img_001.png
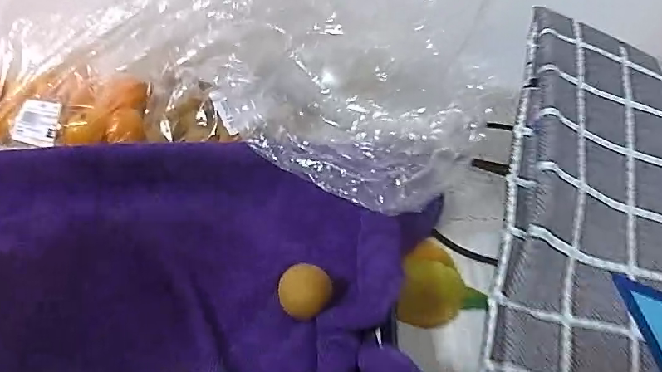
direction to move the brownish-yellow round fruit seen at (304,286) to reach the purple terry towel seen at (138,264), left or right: left
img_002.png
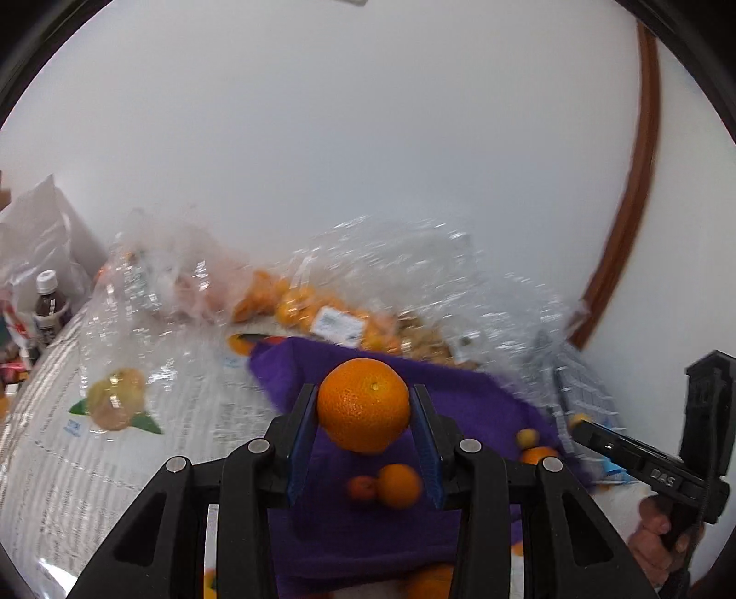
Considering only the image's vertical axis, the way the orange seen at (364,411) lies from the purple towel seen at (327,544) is up.
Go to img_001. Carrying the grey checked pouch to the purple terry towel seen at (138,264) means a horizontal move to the left in the frame.
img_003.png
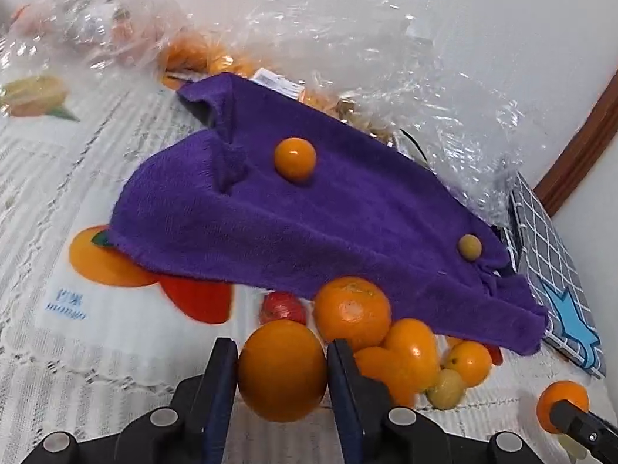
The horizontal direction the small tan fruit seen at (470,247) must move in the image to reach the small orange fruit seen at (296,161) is left.
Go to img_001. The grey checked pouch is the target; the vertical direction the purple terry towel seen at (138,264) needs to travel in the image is up.
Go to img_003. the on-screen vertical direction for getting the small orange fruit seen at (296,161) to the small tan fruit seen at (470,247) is down
